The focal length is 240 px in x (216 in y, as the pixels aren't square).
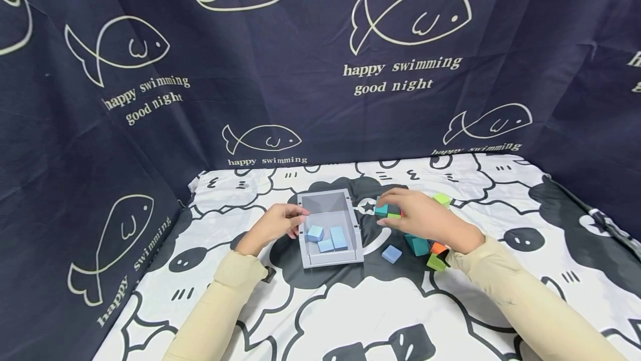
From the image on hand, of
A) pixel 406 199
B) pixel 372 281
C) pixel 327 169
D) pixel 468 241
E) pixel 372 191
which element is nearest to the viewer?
pixel 468 241

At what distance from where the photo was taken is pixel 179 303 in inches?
18.24

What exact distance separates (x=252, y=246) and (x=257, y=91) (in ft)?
1.335

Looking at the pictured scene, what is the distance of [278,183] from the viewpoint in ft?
2.351

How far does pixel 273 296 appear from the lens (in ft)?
1.495

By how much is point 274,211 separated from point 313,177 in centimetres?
28.9

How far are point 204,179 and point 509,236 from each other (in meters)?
0.833

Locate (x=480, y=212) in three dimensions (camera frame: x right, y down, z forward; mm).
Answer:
(397, 86, 565)

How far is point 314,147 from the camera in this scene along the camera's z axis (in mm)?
699

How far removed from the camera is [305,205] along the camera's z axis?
574mm

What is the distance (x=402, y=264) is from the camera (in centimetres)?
48.2

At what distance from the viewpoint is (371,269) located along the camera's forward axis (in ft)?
1.578

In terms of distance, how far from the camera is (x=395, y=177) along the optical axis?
2.266 ft

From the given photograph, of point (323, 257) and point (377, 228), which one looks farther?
point (377, 228)

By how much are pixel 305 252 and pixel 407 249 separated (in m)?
0.221

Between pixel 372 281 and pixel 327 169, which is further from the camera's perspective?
pixel 327 169

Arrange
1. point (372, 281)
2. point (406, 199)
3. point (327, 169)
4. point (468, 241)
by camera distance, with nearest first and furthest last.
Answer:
point (468, 241)
point (406, 199)
point (372, 281)
point (327, 169)

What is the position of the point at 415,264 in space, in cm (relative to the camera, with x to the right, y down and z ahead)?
(20.3, 19.0, 47.7)

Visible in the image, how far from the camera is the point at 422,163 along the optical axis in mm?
720

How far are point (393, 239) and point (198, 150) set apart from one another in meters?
0.632

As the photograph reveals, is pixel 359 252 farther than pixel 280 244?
No

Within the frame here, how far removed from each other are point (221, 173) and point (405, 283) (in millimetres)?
632

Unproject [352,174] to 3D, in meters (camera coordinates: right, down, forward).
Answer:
(0.113, -0.020, 0.716)
